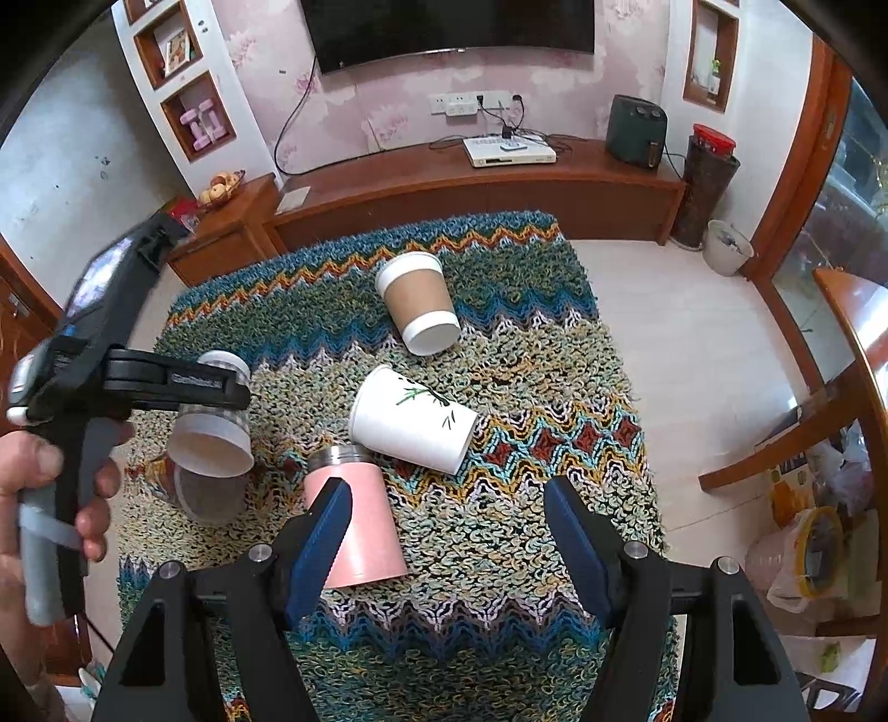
The distance from the brown-sleeved paper cup at (411, 286) to the pink bottle at (368, 555) is 23 centimetres.
From the image, the width of the brown-sleeved paper cup at (411, 286) is estimated at 6 centimetres.
Given the brown-sleeved paper cup at (411, 286) and the pink bottle at (368, 555), the farther one from the lens is the brown-sleeved paper cup.
